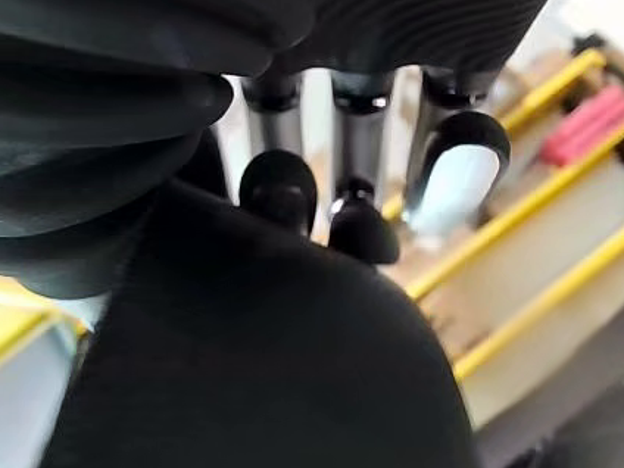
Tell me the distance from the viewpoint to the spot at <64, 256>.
About 3 in
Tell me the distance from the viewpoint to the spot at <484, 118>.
About 5 in
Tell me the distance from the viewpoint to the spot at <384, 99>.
About 5 in
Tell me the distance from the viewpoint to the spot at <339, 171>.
About 6 in
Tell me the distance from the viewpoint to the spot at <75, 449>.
About 2 in
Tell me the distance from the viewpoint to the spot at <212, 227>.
About 3 in
